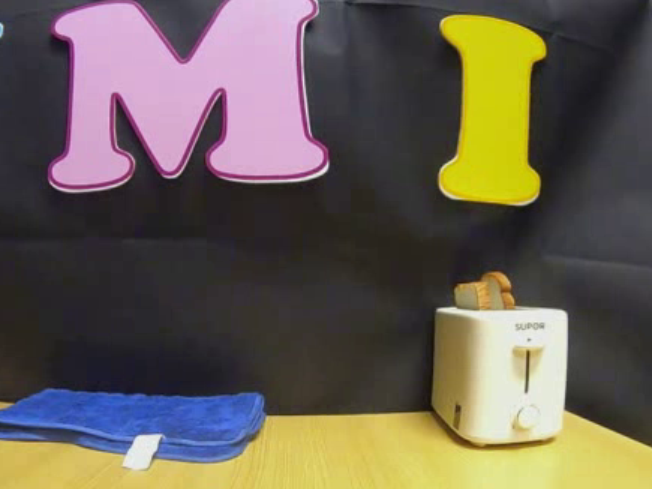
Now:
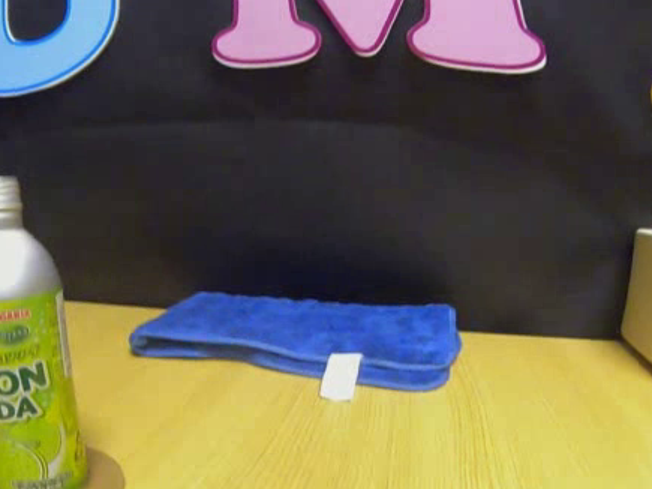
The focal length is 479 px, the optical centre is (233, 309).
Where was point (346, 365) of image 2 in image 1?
[148, 443]
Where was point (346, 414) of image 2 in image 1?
[142, 481]
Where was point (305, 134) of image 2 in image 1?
[122, 248]
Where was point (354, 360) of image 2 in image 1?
[155, 439]
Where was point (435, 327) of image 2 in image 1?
[238, 411]
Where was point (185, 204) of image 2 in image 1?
[27, 310]
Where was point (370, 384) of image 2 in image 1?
[167, 458]
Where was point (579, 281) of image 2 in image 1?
[384, 361]
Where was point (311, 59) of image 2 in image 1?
[125, 183]
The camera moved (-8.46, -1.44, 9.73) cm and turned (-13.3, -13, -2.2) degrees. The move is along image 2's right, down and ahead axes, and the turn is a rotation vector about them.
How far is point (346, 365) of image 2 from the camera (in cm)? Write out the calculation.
Match in image 1: (148, 443)
Lens distortion: too large to triangulate
Estimated depth ~ 45.0 cm
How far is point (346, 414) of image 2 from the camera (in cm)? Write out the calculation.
Match in image 1: (142, 481)
Lens distortion: too large to triangulate
Estimated depth ~ 37.6 cm
